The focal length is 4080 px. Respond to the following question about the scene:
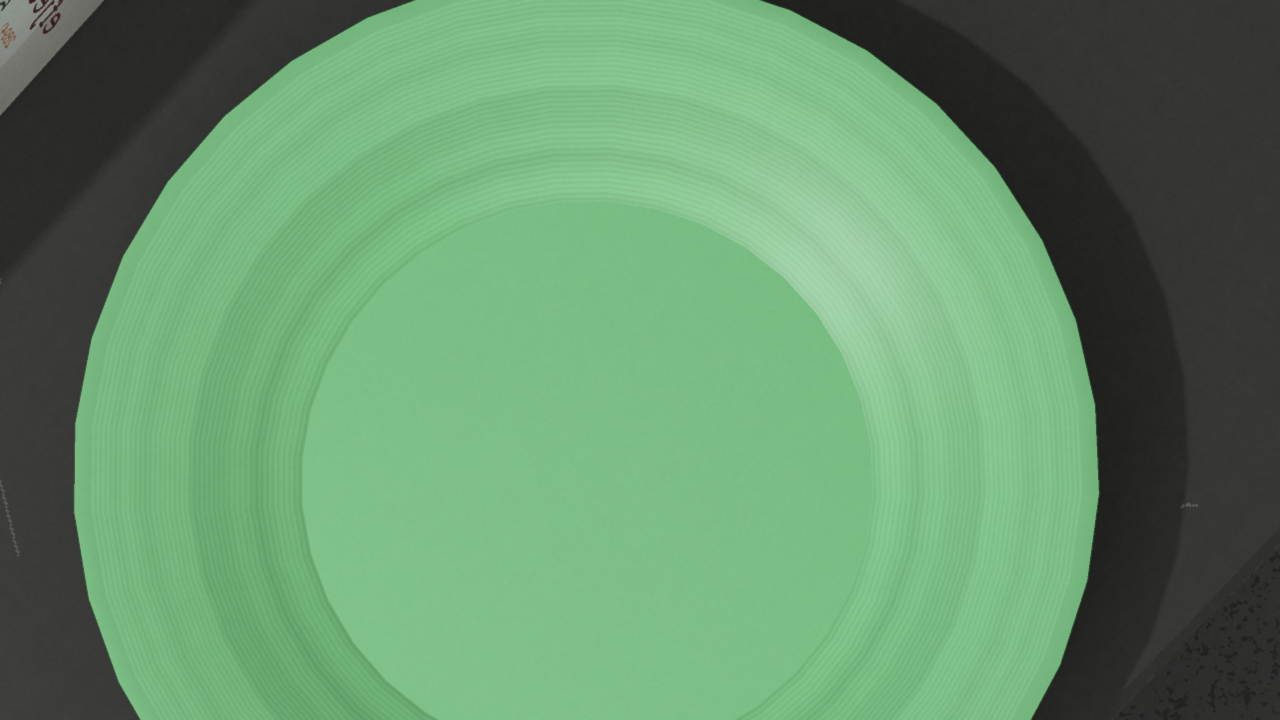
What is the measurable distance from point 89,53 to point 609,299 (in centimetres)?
11.5

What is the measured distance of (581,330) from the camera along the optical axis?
79.1 cm

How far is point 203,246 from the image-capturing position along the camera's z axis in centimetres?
78.1

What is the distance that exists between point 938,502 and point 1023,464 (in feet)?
0.060

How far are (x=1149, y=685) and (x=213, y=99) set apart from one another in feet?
2.626

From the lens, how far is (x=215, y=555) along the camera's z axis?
774mm

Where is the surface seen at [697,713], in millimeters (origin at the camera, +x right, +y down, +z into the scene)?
(11, 67, 775)

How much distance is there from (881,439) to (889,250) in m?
0.037

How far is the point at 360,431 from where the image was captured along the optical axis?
0.787m

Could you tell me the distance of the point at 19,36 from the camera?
782mm

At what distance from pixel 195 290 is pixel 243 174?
0.024 metres

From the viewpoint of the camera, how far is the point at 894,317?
30.99 inches

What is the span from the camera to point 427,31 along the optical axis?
0.788 metres

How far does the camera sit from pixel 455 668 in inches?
30.58

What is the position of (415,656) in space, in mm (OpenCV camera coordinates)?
(-43, 56, 777)

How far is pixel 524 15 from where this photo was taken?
0.790 meters

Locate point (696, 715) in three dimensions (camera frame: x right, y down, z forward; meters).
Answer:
(0.011, 0.068, 0.775)

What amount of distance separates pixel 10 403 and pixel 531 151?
4.43 inches
